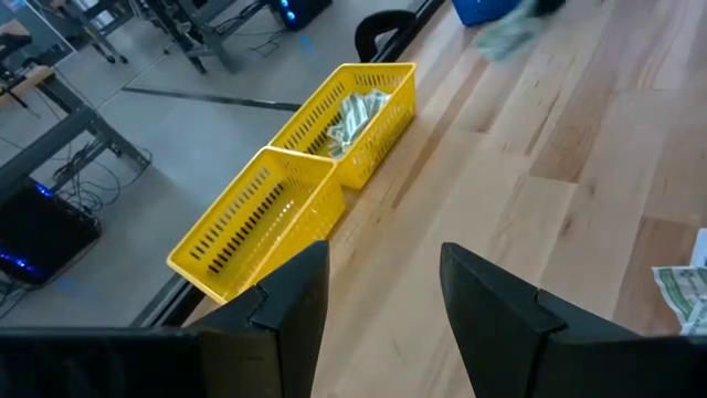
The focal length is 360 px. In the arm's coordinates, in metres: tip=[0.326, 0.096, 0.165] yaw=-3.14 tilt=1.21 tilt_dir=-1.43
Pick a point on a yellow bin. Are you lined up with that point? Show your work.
Yellow bin: pixel (276, 211)
Where the gripper would land, going straight down: below the image
Error right in the image ≈ -0.156 m
Error up in the image ≈ 0.216 m
Image right, in the arm's axes = (cos(yaw), sin(yaw)) = (cos(-3.14), sin(-3.14)) = (-1.000, -0.002)
Image up, in the arm's axes = (-sin(yaw), cos(yaw)) = (0.002, -1.000)
Move = error right × image right + error up × image up = -0.156 × (-1.000, -0.002) + 0.216 × (0.002, -1.000) = (0.156, -0.216) m
Target = tip + move = (0.326, 0.096) + (0.156, -0.216) = (0.482, -0.120) m
Distance to move = √(0.156² + (-0.216)²) = 0.266 m
Lined up (within 0.02 m)? 0.266 ≥ 0.02, so no
